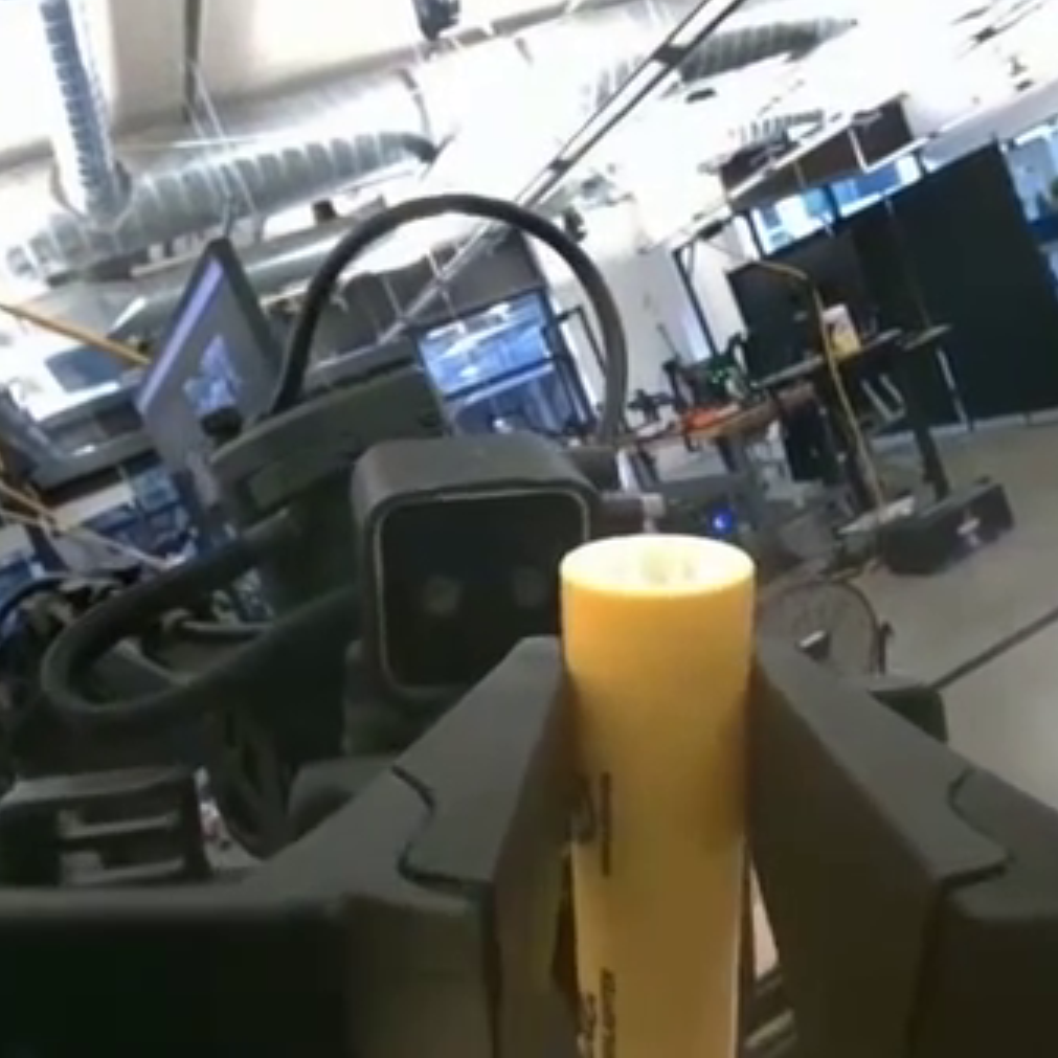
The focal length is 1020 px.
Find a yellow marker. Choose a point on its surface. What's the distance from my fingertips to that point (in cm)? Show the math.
Where the fingertips would meet: at (658, 681), depth ~ 10.9 cm
Yellow marker: at (654, 591), depth ~ 9.1 cm
Forward = object depth - fingertip depth = 9.1 - 10.9 = -1.8 cm
Right of the fingertips ~ -0.2 cm
Down from the fingertips ~ -1.1 cm
Total distance = sqrt(forward**2 + right**2 + down**2) = sqrt((-1.8)**2 + (-0.2)**2 + (-1.1)**2) = 2.1 cm
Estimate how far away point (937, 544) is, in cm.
435.7
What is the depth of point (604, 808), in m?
0.096
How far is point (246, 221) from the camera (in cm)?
483.7
